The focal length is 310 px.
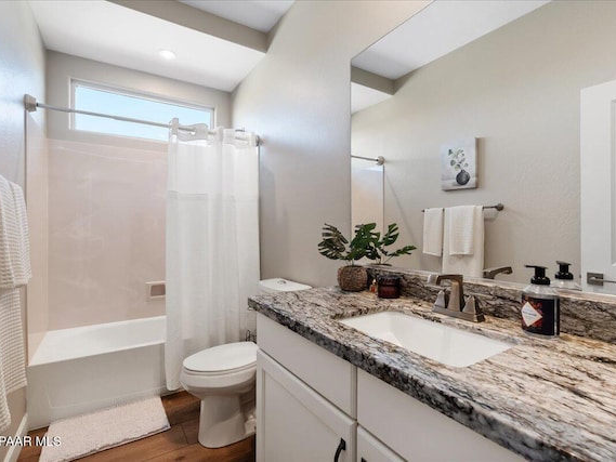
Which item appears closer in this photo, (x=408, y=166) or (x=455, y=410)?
(x=455, y=410)

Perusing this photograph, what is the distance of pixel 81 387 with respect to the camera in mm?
1815

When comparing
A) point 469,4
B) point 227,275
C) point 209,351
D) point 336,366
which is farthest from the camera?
point 227,275

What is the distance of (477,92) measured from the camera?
1.06m

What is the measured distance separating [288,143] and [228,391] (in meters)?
1.52

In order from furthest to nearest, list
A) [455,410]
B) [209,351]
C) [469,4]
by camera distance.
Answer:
[209,351], [469,4], [455,410]

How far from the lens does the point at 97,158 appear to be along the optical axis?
246 cm

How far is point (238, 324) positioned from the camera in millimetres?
2184

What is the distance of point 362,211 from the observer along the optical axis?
59.4 inches

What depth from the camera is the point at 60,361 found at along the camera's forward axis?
5.75ft

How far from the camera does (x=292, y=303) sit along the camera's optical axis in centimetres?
112

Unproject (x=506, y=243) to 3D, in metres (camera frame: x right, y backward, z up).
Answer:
(0.63, -1.00, -0.04)

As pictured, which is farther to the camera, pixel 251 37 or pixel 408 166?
pixel 251 37

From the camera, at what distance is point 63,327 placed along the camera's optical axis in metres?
2.30

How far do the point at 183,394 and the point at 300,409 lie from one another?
155 cm

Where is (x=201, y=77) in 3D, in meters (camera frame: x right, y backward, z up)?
(-0.95, -2.71, 1.38)

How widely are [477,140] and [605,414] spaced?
84cm

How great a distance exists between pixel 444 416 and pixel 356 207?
3.57 feet

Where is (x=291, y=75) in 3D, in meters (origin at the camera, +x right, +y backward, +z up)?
(-0.11, -2.04, 1.04)

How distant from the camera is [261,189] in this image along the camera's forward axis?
7.83 ft

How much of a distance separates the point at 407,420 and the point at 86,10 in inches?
107

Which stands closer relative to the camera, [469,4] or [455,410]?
[455,410]

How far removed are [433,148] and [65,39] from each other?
2656 millimetres
